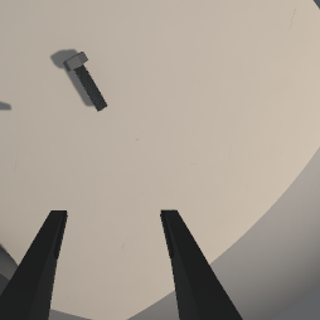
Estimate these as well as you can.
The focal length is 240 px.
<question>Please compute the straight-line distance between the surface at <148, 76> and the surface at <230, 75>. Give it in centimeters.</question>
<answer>8.7 cm</answer>
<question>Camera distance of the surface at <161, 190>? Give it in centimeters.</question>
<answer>28.5 cm</answer>
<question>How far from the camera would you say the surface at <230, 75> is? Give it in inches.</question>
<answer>9.0 in</answer>
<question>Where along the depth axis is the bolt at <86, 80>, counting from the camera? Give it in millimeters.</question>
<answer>190 mm</answer>
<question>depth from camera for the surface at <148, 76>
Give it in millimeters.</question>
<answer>214 mm</answer>
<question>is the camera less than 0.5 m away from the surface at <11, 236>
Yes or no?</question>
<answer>Yes</answer>
